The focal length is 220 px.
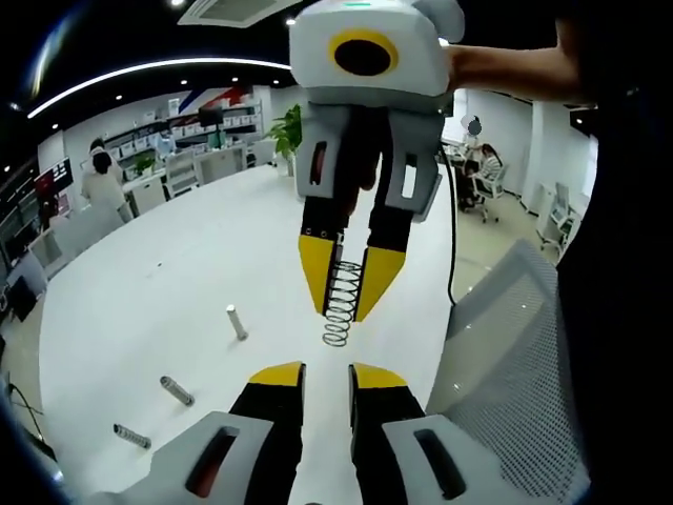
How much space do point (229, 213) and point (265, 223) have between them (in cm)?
18.0

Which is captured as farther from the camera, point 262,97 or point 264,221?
point 262,97

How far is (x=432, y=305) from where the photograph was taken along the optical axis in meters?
0.324

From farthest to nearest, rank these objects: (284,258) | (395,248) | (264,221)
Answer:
(264,221), (284,258), (395,248)

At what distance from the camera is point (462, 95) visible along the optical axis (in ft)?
10.826

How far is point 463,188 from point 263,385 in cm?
368.8

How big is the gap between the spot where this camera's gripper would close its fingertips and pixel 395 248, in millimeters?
73

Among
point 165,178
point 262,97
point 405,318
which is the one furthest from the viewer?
point 262,97

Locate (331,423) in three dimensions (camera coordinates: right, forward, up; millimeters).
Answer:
(0, 188, -168)

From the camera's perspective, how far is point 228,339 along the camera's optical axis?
273 millimetres

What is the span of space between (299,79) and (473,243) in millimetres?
2703

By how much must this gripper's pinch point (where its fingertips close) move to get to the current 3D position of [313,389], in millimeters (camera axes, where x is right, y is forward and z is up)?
(-23, 106, -85)

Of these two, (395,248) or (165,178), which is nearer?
(395,248)

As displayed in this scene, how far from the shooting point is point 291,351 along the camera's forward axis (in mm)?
264

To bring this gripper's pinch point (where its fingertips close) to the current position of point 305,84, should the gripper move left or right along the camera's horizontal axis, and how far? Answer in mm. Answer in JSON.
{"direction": "left", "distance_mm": 17}

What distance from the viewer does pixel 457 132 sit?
3.775m

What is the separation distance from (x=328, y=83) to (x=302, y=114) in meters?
0.032

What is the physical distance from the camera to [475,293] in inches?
11.25

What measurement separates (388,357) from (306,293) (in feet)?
0.541

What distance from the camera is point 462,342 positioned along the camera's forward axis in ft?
0.862

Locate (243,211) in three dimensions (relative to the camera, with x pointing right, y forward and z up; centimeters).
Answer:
(-27.7, 64.9, 15.8)

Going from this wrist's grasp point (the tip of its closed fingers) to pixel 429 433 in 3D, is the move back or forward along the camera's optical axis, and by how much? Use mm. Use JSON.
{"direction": "back", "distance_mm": 67}

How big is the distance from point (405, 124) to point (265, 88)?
748.8 cm

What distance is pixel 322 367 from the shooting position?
246 mm

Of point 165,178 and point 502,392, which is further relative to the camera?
point 165,178

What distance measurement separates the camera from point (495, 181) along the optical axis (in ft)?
7.286

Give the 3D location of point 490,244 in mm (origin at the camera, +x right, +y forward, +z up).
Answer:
(1930, 2194, 215)
